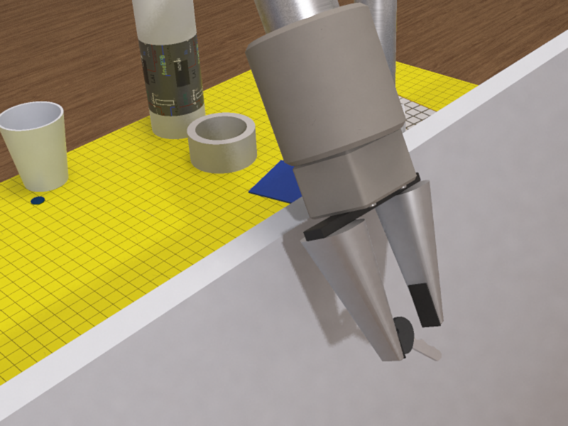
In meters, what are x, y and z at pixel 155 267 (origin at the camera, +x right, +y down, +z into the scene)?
(-0.155, 0.066, 0.915)

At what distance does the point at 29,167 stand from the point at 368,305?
2.459ft

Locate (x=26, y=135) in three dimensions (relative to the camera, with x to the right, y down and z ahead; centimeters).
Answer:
(-34.3, -10.4, 100.8)

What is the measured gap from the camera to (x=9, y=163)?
2.764m

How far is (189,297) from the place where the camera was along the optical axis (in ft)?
1.361

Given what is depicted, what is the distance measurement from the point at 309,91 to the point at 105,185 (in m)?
0.729

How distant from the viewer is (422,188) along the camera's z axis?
46.0cm

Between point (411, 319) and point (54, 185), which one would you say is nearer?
point (411, 319)

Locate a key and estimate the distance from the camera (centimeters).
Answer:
(410, 341), 45.2 centimeters

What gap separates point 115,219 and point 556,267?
56.0 cm

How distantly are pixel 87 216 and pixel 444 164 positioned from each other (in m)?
0.579

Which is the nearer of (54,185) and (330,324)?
(330,324)

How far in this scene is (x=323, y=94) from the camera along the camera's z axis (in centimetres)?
40.1

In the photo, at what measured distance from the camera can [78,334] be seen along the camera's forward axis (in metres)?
0.822

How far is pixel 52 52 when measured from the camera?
3658 millimetres

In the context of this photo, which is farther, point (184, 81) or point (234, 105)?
point (234, 105)

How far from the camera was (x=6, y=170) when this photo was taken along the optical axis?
2725mm

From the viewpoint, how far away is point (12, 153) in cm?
104.0
